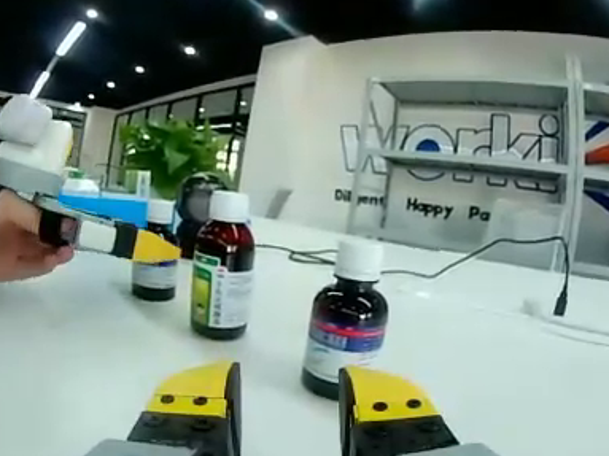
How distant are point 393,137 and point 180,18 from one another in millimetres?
2682

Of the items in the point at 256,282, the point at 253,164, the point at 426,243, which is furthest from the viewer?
the point at 253,164

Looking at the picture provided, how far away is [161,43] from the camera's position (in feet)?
11.95

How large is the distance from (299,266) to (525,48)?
2692mm

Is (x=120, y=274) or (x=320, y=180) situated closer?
(x=120, y=274)

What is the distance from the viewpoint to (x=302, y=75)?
3298 mm

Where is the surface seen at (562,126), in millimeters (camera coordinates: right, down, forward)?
(1958, -732, 1914)

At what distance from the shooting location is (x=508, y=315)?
38.1 cm

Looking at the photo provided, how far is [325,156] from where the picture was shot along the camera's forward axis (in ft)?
10.44

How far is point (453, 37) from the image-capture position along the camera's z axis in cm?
234.6

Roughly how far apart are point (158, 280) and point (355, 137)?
291.0cm

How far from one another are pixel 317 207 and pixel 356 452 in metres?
3.18

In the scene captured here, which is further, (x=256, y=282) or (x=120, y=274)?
(x=256, y=282)

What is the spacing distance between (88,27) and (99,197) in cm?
435.9

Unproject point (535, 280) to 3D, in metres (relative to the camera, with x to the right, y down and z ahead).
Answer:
(0.504, 0.123, 0.608)

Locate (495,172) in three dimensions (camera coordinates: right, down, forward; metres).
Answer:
(1.407, -0.391, 2.174)

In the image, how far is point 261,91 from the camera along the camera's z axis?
3590 millimetres

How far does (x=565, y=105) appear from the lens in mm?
1697

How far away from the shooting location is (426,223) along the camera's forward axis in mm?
2616

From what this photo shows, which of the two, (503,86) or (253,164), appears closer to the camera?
(503,86)

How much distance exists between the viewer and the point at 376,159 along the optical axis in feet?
9.29

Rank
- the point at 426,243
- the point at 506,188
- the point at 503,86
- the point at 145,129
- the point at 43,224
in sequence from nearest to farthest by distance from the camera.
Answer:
the point at 43,224
the point at 145,129
the point at 503,86
the point at 506,188
the point at 426,243

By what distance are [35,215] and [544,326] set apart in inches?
21.62
